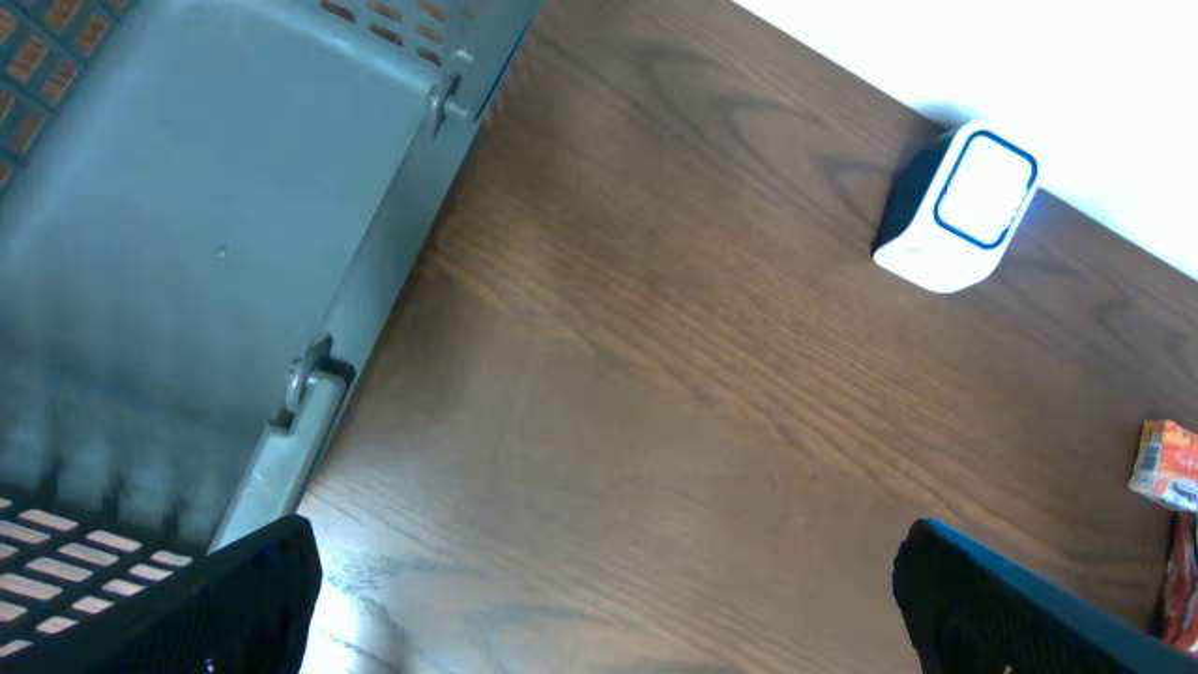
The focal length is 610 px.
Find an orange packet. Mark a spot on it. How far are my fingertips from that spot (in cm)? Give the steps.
Where the fingertips would meet: at (595, 552), depth ~ 9.5 cm
Orange packet: at (1163, 480), depth ~ 57.1 cm
Ahead = object depth - fingertip depth = 57.1 - 9.5 = 47.6 cm
Right of the fingertips ~ 53.4 cm
Down from the fingertips ~ 10.2 cm
Distance = sqrt(ahead**2 + right**2 + down**2) = sqrt(47.6**2 + 53.4**2 + 10.2**2) = 72.3 cm
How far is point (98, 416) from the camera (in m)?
0.408
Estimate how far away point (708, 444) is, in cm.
50.7
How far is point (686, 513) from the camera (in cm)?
49.4
